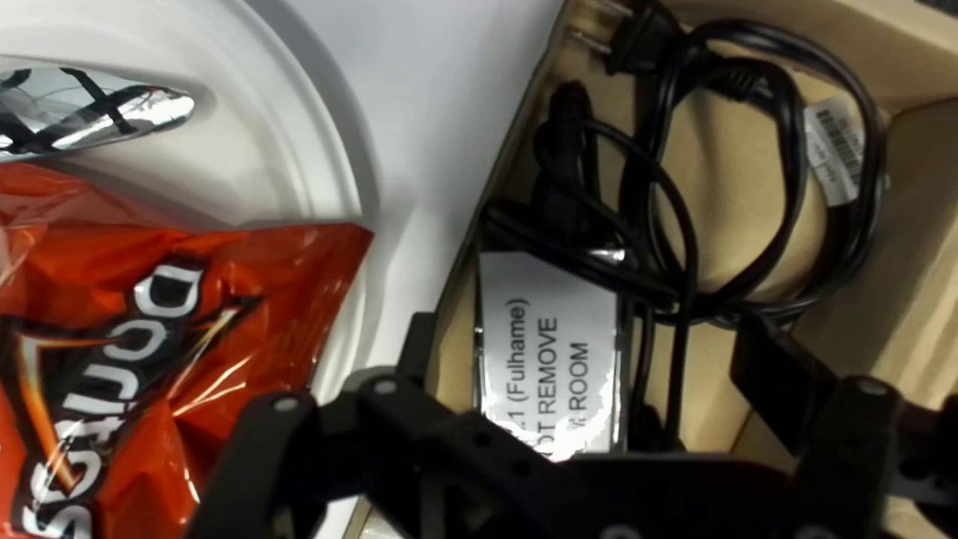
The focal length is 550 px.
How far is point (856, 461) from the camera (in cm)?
8.6
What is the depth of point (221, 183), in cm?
19.7
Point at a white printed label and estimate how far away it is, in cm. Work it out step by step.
Position in the image: (550, 336)
Opposite edges: (479, 355), (615, 355)
Size in pixels = 615 - 479 = 136 px
Physical size ≈ 4.1 cm
Depth = focal length · physical size / size in pixels = 550 · 4.1 / 136 = 16.6 cm
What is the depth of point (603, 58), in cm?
18.6
